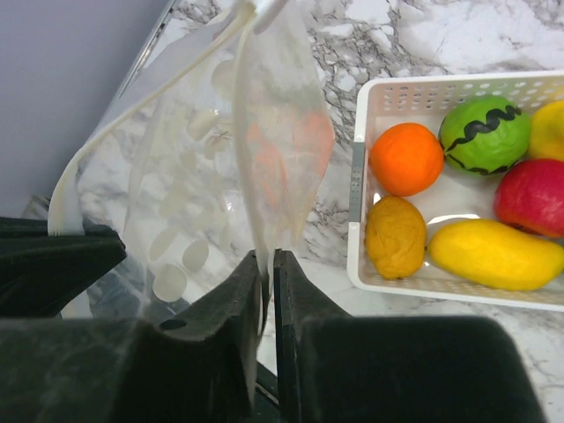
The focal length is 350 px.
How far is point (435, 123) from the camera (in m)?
0.403
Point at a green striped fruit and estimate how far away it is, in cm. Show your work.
Position in the image: (485, 134)
Endpoints: (485, 97), (485, 174)
Apparent size = 174 - 97 = 77 px
Physical size ≈ 7.3 cm
Depth = focal length × physical size / apparent size = 350 × 7.3 / 77 = 33.2 cm
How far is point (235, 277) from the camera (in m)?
0.110
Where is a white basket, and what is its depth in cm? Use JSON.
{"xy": [389, 103], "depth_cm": 38.5}
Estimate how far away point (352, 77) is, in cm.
43.5
